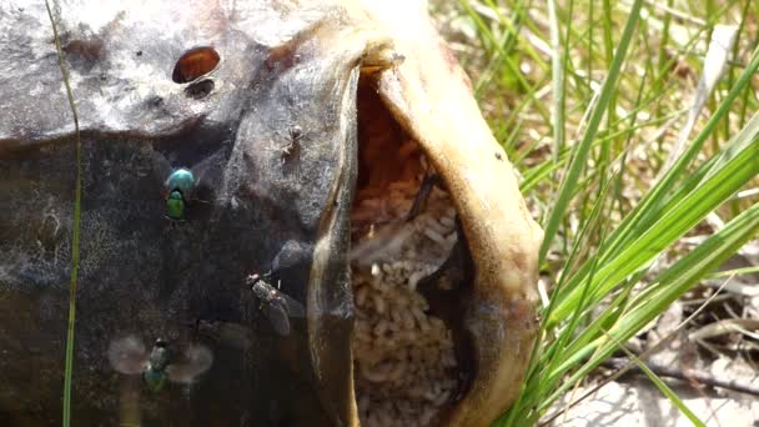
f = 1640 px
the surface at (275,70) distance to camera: 0.261m
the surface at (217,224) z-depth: 0.256m
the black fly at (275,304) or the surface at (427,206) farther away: the surface at (427,206)
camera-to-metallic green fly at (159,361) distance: 0.259m
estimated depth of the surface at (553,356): 0.285m
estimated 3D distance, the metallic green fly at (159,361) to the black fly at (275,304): 0.021m
